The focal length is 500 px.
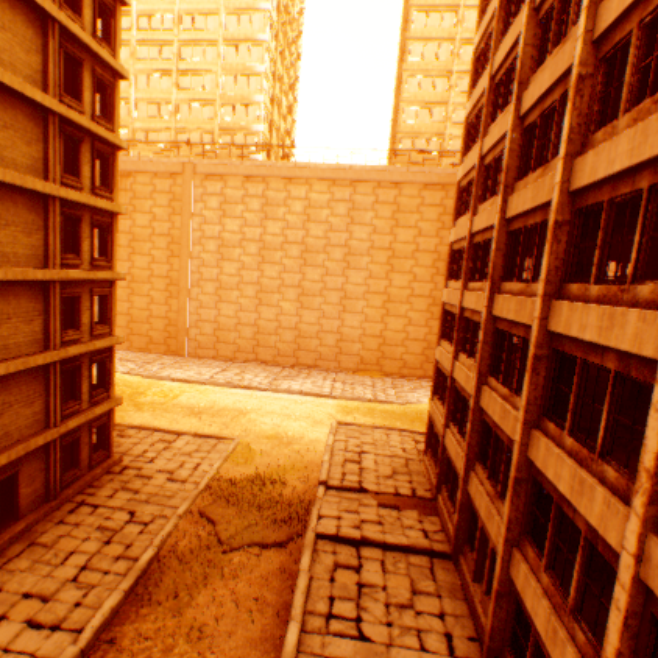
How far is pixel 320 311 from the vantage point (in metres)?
47.5

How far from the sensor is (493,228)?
18387 millimetres

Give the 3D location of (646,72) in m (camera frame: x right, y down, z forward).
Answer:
(7.59, -6.17, 13.37)

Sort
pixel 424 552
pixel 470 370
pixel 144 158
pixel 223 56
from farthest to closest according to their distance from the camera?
pixel 223 56, pixel 144 158, pixel 470 370, pixel 424 552

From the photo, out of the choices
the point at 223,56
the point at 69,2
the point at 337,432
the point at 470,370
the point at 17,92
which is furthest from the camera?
the point at 223,56

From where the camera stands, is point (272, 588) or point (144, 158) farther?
point (144, 158)

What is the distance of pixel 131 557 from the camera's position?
16225mm

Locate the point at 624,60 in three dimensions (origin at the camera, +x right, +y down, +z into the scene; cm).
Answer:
(605, -555, 1142)

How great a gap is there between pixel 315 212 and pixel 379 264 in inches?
297

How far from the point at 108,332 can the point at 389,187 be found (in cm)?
3067

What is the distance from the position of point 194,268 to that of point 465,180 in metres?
30.2

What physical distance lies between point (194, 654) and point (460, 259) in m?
19.3

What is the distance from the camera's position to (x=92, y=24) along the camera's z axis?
65.9 ft

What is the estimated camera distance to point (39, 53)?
1692 cm

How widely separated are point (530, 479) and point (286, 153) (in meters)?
68.3

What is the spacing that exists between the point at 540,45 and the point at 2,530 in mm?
23434

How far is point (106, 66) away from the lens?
69.0 ft

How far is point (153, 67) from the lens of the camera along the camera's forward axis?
55.2m

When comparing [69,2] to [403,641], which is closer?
[403,641]

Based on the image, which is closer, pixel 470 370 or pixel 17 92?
pixel 17 92

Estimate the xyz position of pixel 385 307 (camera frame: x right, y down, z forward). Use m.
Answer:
(5.00, -1.83, 47.09)

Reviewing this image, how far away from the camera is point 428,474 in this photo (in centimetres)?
2556

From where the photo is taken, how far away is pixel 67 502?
768 inches
